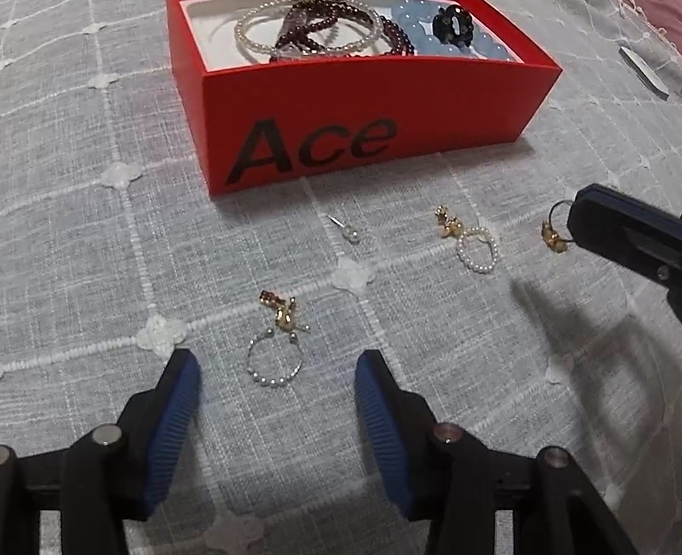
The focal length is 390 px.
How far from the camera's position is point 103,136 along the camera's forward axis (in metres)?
0.142

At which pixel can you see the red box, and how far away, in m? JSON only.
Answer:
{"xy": [354, 118], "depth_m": 0.135}

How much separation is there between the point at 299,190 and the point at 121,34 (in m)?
0.162

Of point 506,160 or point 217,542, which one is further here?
point 506,160

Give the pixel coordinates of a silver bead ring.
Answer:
(274, 367)

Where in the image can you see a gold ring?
[550, 233]

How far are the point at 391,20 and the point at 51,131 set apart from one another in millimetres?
176

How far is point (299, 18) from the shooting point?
145 millimetres

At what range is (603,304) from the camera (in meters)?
0.166

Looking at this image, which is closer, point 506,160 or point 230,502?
point 230,502

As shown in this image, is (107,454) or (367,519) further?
(367,519)

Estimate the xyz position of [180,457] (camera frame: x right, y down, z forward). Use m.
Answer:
(-0.047, 0.056, 0.103)

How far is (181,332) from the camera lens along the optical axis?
0.119 metres

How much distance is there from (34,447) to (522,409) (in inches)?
6.92

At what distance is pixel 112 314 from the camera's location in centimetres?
11.5

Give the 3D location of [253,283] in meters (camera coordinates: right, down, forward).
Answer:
(-0.030, 0.002, 0.133)

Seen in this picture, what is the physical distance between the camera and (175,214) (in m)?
0.136

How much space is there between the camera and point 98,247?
12.3 centimetres

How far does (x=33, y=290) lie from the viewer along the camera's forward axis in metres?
0.109

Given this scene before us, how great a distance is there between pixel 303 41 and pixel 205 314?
0.112 m
